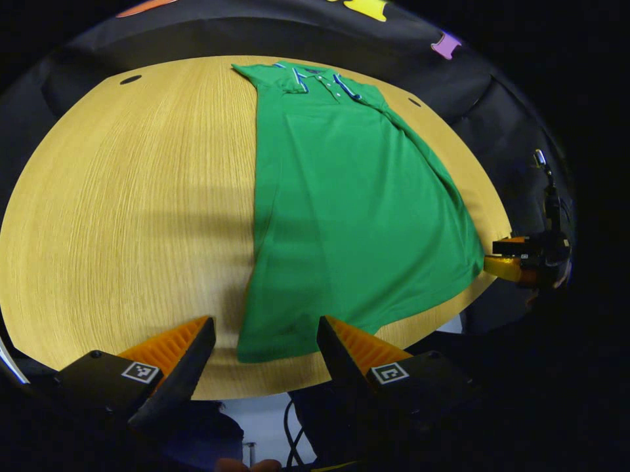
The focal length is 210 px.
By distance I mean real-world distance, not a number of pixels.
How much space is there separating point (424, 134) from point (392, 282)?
15.37 inches

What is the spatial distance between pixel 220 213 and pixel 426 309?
0.226 m

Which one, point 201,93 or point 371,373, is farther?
point 201,93

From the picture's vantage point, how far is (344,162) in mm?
218

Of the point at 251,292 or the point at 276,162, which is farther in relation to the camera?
the point at 276,162

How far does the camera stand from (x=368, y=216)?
0.198 metres

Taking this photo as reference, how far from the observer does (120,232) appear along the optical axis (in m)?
0.112

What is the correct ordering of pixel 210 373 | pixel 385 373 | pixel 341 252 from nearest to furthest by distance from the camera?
pixel 385 373 → pixel 210 373 → pixel 341 252

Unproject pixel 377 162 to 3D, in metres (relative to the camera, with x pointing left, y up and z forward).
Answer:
(-0.080, 0.101, 0.239)

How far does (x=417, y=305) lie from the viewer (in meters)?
0.185

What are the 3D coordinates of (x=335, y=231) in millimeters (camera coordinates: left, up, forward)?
(-18, 5, 179)

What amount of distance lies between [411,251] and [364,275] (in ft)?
0.222

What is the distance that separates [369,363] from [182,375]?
9.2cm

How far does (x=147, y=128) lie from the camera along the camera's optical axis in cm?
15.4

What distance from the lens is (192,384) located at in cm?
7.2

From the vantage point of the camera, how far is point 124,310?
0.310 feet

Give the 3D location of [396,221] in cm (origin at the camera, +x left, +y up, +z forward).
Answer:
(-8.7, 1.8, 21.0)

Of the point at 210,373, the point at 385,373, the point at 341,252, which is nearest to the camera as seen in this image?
the point at 385,373

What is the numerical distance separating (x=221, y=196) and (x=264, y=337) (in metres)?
0.130

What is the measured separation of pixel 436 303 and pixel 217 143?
0.303 m

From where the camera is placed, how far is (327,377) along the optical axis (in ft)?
0.446

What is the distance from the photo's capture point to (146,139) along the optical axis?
14.9 cm

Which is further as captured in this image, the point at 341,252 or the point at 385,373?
the point at 341,252
